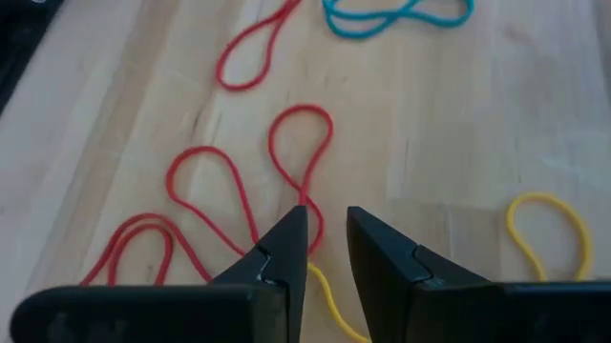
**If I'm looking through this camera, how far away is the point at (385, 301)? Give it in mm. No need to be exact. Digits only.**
75

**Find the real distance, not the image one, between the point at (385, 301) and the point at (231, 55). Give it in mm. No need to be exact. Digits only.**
149

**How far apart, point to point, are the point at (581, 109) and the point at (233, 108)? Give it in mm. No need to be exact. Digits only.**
155

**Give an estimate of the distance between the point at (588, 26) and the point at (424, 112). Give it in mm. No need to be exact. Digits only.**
85

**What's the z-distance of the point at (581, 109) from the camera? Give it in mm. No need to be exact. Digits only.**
128

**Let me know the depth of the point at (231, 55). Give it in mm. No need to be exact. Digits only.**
172

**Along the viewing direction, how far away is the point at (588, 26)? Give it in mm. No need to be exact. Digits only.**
140

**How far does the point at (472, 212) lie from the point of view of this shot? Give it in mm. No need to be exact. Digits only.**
122

